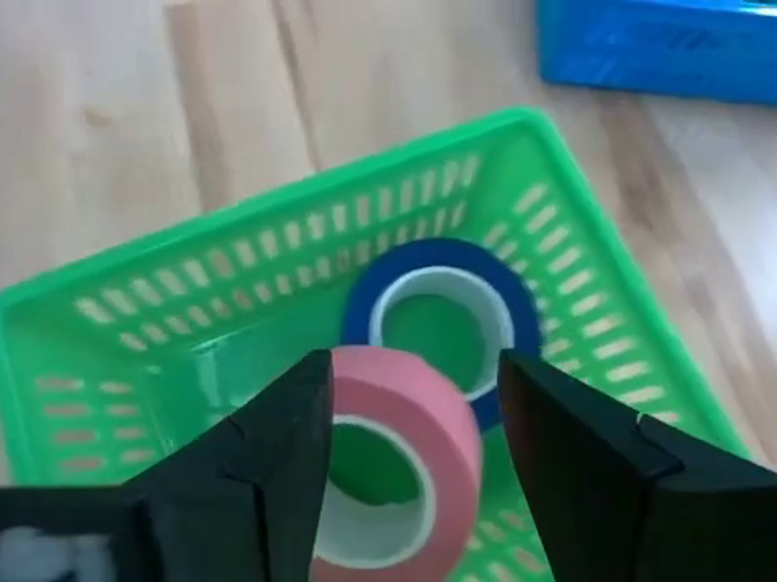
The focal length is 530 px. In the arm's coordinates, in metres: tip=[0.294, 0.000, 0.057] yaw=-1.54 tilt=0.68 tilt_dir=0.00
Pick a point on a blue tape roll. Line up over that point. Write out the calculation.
Blue tape roll: pixel (437, 307)
Where the gripper would land: (422, 387)
Gap right in the image ≈ 0.011 m
Gap up in the image ≈ 0.034 m
Image right, in the arm's axes = (cos(yaw), sin(yaw)) = (cos(-1.54), sin(-1.54)) = (0.031, -1.000)
Image up, in the arm's axes = (-sin(yaw), cos(yaw)) = (1.000, 0.031)
Move = gap right * image right + gap up * image up = 0.011 * (0.031, -1.000) + 0.034 * (1.000, 0.031) = (0.034, -0.010) m
New position = tip + move = (0.294, 0.000) + (0.034, -0.010) = (0.328, -0.010) m
Distance to move = sqrt(0.034^2 + (-0.010)^2) = 0.035 m
Already lined up (within 0.02 m)? 0.035 >= 0.02, so no
